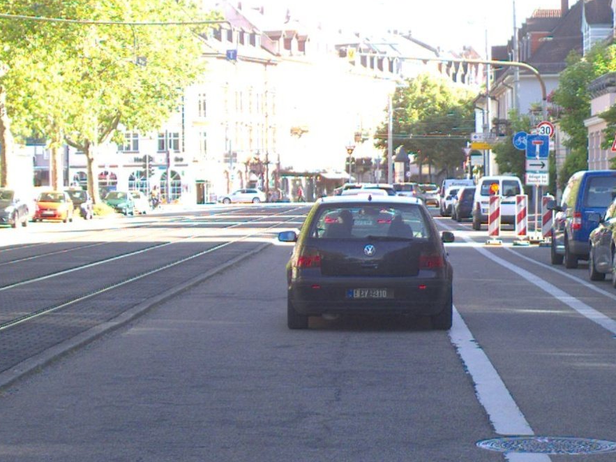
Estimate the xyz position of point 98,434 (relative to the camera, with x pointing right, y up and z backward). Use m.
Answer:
(-1.26, -1.21, -14.37)

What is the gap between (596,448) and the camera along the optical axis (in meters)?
13.8

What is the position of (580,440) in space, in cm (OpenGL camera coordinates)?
(163, -124, -1421)

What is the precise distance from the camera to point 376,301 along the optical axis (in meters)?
23.5

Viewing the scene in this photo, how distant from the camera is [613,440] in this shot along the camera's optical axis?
14.2 metres

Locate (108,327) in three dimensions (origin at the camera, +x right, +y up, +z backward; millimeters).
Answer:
(-1956, -940, -23547)

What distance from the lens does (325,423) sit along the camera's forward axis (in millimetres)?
14996

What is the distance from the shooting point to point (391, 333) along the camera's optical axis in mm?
23989

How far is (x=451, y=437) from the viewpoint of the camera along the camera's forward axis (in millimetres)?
14275

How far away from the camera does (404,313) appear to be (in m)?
23.6

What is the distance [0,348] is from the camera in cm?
2014

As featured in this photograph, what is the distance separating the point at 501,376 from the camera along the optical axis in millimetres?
18709
